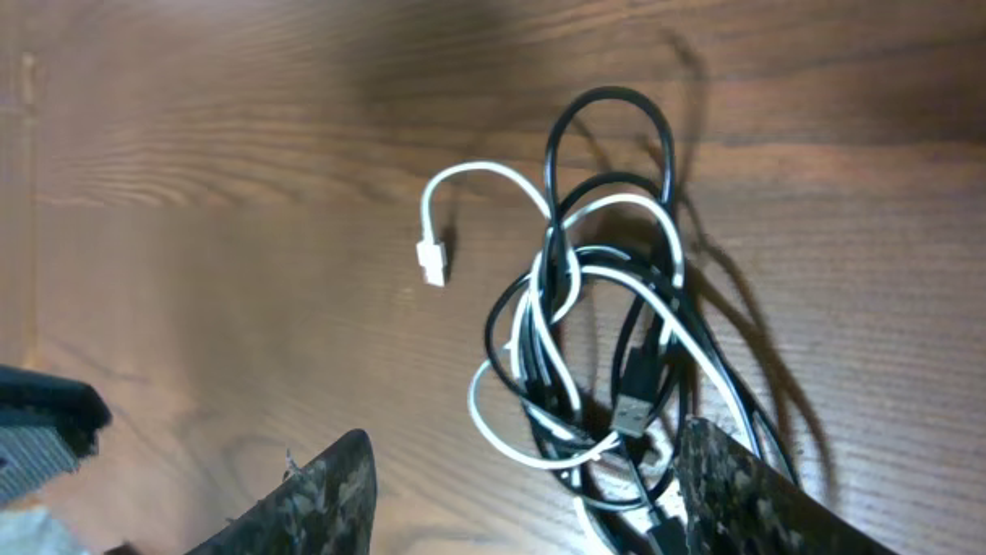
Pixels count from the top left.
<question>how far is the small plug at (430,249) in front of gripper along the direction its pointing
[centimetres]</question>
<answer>Around 20.0 centimetres.</answer>
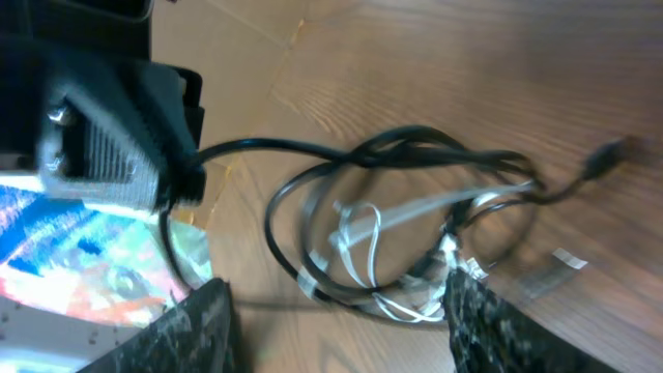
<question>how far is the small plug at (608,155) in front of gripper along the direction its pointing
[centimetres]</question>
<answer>Around 14.4 centimetres.</answer>
